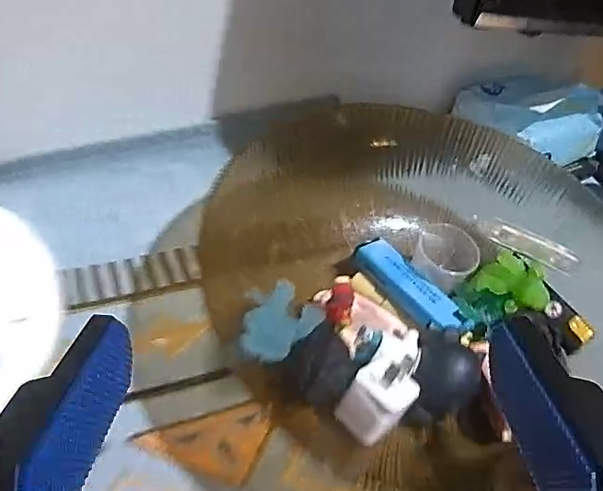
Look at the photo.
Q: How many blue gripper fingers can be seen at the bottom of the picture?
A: There are two blue gripper fingers.
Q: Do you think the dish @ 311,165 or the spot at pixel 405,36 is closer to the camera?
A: The dish @ 311,165.
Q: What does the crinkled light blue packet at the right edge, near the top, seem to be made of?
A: Thin plastic
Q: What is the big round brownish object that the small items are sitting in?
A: A see-through bowl or dish
